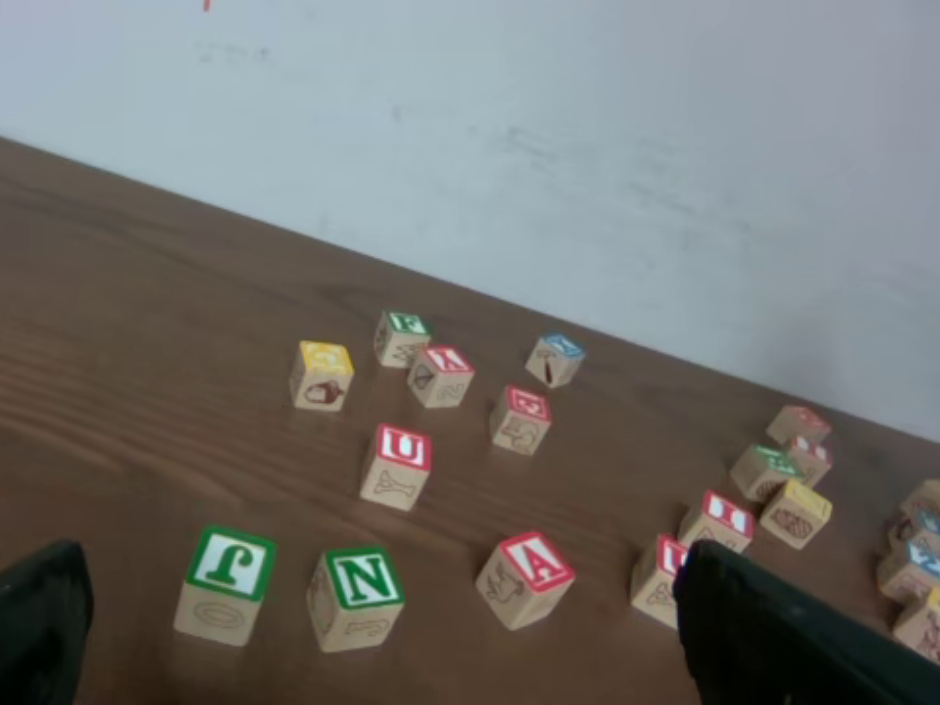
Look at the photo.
Q: From where the camera sits, is the yellow-faced cube seen at <320, 382> closer or farther than the block seen at <232, 564>?
A: farther
Q: Is the yellow-faced cube seen at <320, 382> slimmer than 2 cm? Write 1 for yes and 0 for no.
A: 0
Q: As seen in the frame, should the block seen at <232, 564> be carried up or down to reach the yellow-faced cube seen at <320, 382>?
A: up
Q: At a 7.1 cm opening, is the block seen at <232, 564> narrow enough for the gripper fingers? Write 1 for yes and 0 for no.
A: 1
